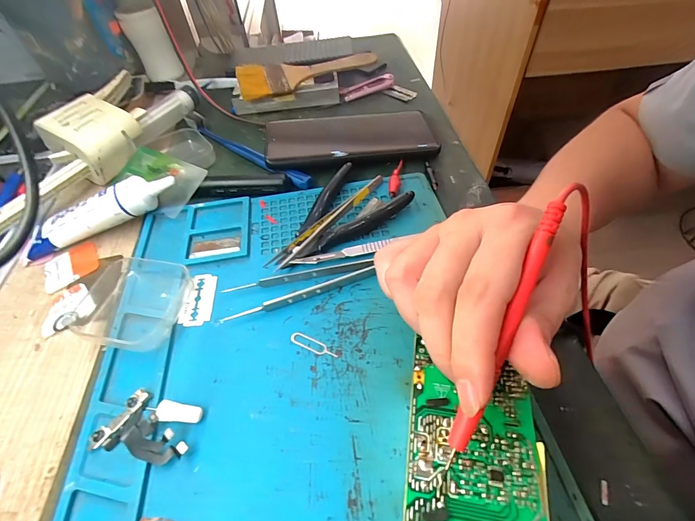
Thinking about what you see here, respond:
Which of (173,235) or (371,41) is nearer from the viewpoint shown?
(173,235)

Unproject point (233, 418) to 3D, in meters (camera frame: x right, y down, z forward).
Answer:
(-0.064, 0.089, 0.195)

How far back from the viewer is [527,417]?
164mm

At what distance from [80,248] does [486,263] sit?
0.318 m

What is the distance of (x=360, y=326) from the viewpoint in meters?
0.226

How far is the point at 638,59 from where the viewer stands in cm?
71.0

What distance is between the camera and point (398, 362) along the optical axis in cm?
20.9

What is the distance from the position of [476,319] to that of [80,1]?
0.527 m

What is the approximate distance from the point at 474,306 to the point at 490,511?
85 mm

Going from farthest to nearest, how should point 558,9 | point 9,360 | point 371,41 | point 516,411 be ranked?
1. point 558,9
2. point 371,41
3. point 9,360
4. point 516,411

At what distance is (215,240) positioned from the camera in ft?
0.928

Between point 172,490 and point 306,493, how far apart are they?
68 mm

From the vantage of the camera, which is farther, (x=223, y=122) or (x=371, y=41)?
(x=371, y=41)

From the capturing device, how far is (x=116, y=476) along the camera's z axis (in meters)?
0.178

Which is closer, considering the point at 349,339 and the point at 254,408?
the point at 254,408

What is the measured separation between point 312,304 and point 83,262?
0.197 meters

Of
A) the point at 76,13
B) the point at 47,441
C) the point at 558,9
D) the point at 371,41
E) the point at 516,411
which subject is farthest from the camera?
the point at 558,9

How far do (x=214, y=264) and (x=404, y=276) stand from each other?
162 mm

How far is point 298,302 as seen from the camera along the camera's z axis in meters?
0.239

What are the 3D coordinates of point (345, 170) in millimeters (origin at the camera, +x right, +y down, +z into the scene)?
(-2, -82, 314)

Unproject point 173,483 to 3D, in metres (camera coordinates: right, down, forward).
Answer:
(-0.088, 0.113, 0.176)

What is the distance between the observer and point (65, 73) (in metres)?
0.417

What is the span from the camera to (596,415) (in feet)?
0.601
